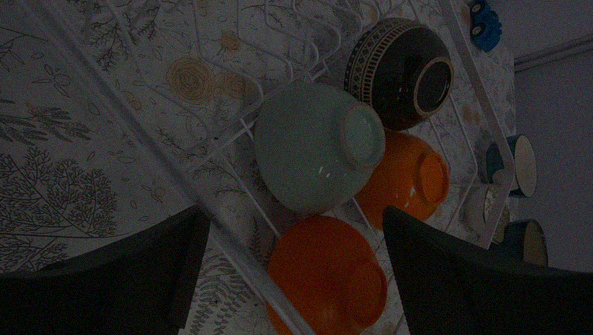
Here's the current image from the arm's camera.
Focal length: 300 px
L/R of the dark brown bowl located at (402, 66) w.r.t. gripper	Right.
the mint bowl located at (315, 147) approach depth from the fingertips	2.8 inches.
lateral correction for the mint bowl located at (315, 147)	0.6 inches right.
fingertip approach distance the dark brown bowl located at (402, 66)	5.8 inches.
